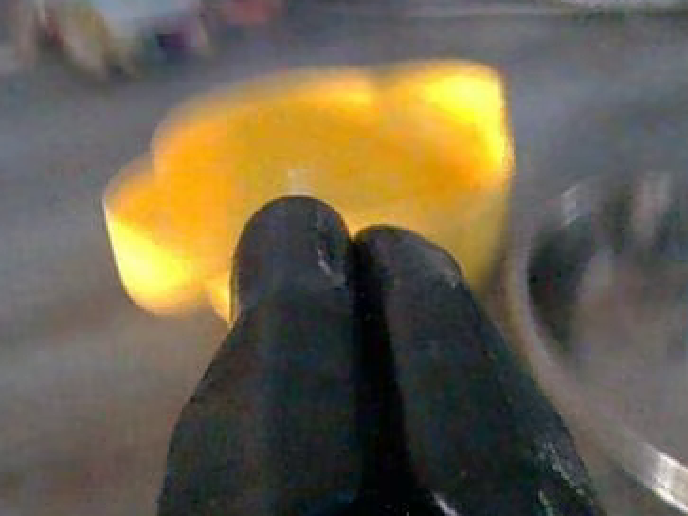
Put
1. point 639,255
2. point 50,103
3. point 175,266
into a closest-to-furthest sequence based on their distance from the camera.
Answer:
1. point 175,266
2. point 639,255
3. point 50,103

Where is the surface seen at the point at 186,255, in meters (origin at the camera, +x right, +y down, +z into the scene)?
(-0.038, -0.001, 0.185)

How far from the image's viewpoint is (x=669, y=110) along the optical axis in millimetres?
374

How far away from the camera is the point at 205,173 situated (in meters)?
0.229

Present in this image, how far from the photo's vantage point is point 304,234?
0.089 m

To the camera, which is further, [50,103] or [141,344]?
[50,103]

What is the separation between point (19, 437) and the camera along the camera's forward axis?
200 mm

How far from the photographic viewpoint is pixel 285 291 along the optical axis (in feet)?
0.246

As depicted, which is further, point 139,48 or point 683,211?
point 139,48

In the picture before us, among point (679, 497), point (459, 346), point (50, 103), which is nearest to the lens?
point (459, 346)

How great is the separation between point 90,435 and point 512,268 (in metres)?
0.120

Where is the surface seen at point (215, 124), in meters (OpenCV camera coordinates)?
(-0.041, -0.043, 0.241)

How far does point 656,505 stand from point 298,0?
0.485 m

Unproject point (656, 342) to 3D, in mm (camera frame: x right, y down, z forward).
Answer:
(87, 23, 222)

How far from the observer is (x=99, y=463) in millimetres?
193

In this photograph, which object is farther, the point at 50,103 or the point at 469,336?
the point at 50,103

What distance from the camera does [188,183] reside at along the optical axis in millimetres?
219

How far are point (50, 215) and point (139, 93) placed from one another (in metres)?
0.137

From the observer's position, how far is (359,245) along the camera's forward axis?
9.7 cm

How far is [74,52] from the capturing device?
0.419 meters

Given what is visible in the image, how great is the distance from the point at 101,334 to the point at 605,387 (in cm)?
14.5

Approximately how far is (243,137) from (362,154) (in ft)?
0.138

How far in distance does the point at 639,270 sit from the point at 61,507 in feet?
0.575
